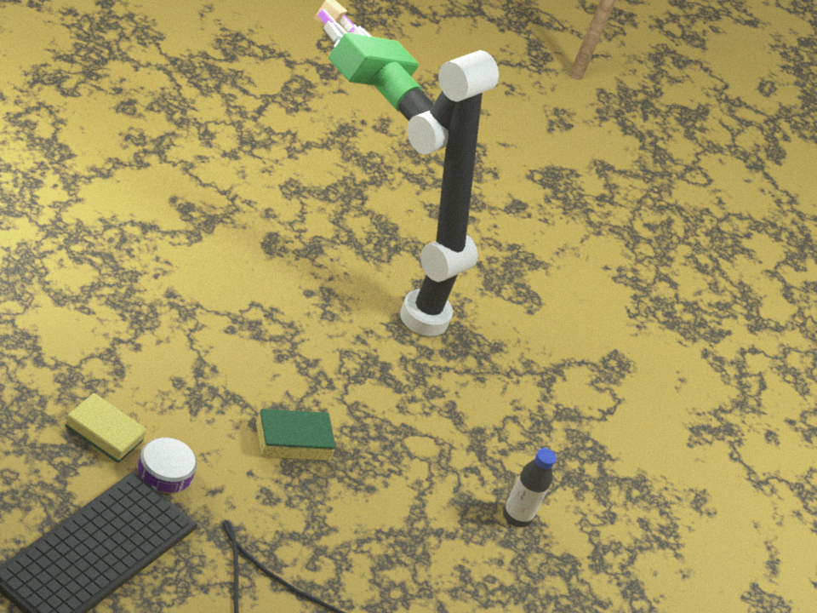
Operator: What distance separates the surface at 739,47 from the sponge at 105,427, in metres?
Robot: 1.84 meters or so.
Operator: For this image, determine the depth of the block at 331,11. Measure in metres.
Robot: It's roughly 3.56 meters from the lens.
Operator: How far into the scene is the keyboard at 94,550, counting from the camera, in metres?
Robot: Roughly 3.09 meters from the viewpoint.
